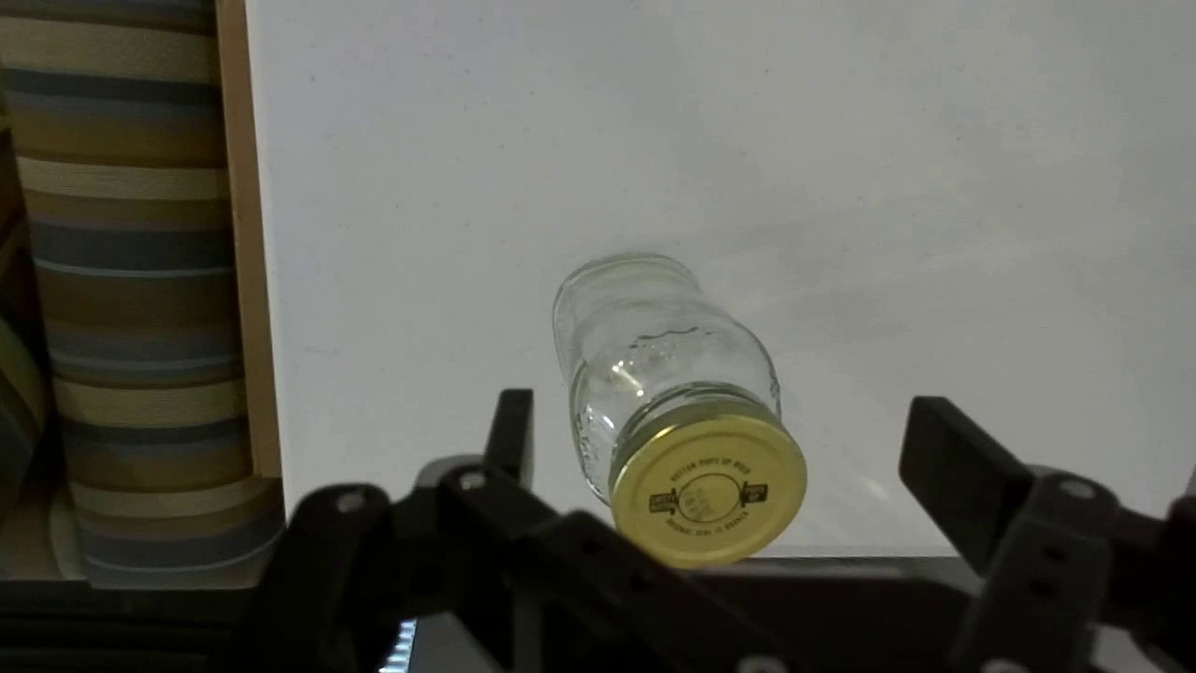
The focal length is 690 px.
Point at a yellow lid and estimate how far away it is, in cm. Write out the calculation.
Pixel: (707, 492)
Opposite edges: (611, 496), (806, 471)
Apparent size = √((806 - 611)² + (496 - 471)²) = 197 px
Physical size ≈ 6.4 cm
Distance from the camera = focal length × physical size / apparent size = 690 × 6.4 / 197 = 22.4 cm
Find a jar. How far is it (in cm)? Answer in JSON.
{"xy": [691, 459], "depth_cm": 21.7}
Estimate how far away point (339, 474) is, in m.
0.399
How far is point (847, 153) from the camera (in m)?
0.369
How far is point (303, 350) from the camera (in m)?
0.372
